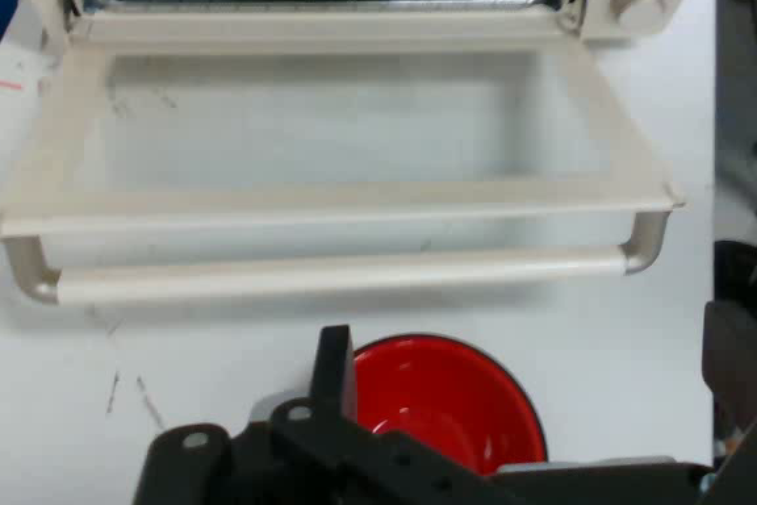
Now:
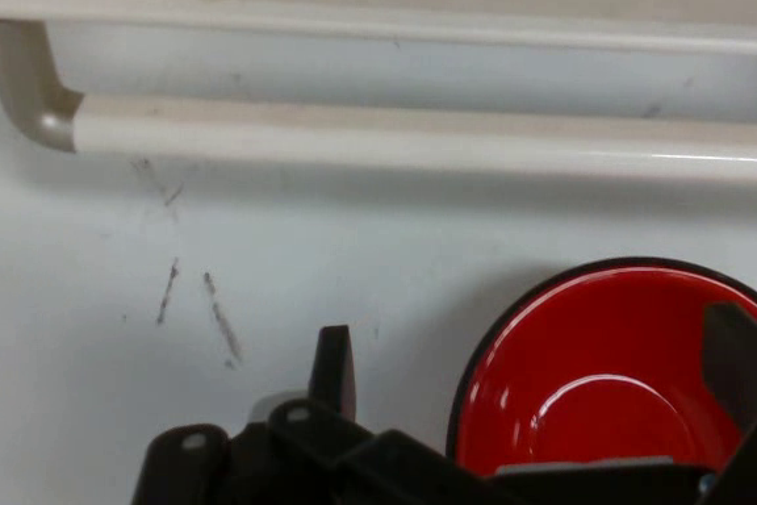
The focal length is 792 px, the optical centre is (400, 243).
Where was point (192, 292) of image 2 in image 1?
[129, 391]
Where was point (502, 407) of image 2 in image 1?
hidden
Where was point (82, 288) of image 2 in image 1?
[55, 395]
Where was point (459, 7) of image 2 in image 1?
[278, 206]
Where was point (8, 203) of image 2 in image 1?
[3, 344]
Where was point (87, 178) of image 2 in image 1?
[55, 323]
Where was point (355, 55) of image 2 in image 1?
[229, 230]
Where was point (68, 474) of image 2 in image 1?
out of view
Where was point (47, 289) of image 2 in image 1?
[32, 398]
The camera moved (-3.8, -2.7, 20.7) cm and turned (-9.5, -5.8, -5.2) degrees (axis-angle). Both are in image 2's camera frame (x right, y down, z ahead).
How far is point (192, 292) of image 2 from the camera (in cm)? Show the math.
In image 1: (129, 391)
Lens distortion: small
With the camera's turn undone = (129, 391) rotated by (9.5, 5.8, 5.2) degrees = (213, 235)
Disparity in y = 235 - 292 = -57 px
Pixels from centre = 235 - 243 = -8 px
Depth = (focal length * move down - pixels from centre * move ahead) / disparity = (792 * (-2.7) - (-8) * 20.7) / (-57) = (-2138.4 - (-165.6)) / (-57) = -1972.8 / (-57) = 34.6 cm
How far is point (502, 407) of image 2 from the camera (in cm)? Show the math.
In image 1: hidden, so can't triangulate
Estimated depth: about 30.5 cm
